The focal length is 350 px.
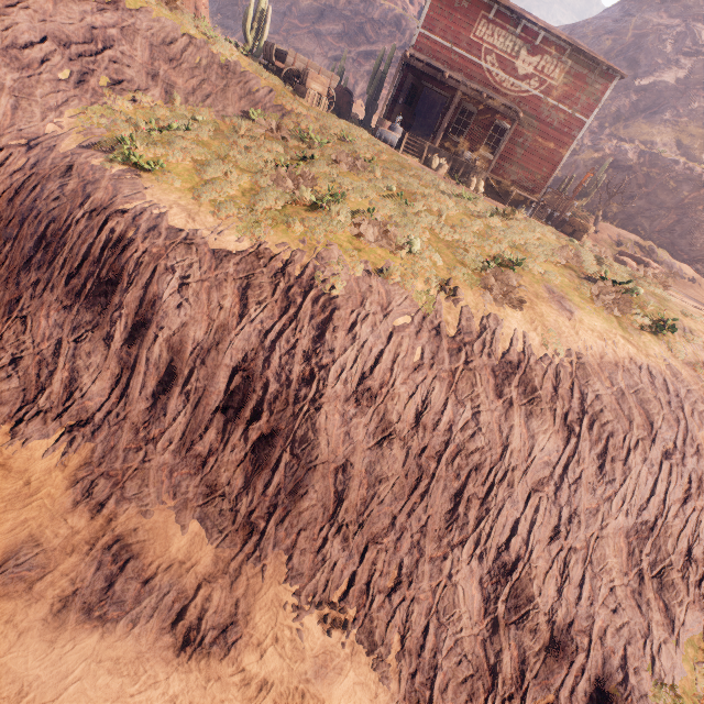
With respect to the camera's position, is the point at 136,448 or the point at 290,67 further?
the point at 290,67

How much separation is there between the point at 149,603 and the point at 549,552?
303 inches

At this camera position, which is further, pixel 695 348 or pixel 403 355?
pixel 695 348

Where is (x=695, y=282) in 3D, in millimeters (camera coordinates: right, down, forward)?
(22598, -4592, 23141)

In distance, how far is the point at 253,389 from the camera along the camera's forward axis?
7.35 m

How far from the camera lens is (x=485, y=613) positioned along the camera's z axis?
23.3ft

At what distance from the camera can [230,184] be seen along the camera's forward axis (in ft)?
31.0

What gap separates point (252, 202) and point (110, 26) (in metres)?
8.41

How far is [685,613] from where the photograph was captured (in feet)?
24.2

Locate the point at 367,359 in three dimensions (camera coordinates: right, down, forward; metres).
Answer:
(0.34, 0.15, 7.50)

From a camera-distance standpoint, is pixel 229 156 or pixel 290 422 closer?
pixel 290 422

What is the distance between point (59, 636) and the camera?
536 cm

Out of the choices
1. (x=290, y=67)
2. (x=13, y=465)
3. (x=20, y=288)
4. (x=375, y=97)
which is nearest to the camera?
(x=13, y=465)

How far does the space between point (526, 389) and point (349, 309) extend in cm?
431

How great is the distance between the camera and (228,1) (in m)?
47.9

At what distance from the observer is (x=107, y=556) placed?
6.34 meters

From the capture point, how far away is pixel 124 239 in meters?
7.59

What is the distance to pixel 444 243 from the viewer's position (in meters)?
10.5

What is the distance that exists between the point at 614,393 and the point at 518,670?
6200 mm

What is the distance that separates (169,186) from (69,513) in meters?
7.49

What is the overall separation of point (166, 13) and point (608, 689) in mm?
22674

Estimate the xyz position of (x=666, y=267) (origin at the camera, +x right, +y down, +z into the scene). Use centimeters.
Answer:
(2102, -563, 2356)

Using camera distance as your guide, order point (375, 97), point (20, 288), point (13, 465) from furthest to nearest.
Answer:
point (375, 97), point (20, 288), point (13, 465)
